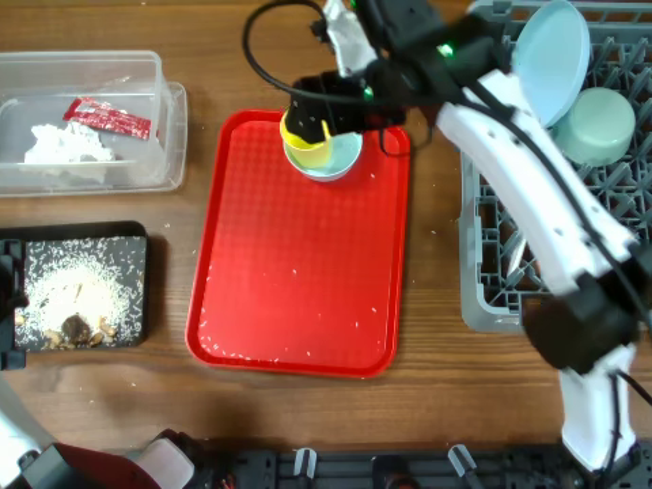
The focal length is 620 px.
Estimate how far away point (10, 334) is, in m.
0.646
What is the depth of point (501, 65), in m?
0.491
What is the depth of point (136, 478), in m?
0.461
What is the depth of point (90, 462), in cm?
41.4
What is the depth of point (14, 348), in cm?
64.4
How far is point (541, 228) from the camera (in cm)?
47.8
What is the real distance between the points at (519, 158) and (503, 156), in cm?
1.2
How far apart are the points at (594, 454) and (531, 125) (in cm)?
36.8
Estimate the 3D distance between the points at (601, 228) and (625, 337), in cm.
11.6
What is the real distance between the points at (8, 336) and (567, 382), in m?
0.569
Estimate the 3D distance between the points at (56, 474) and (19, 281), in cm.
34.2
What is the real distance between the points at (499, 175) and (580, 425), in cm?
30.2
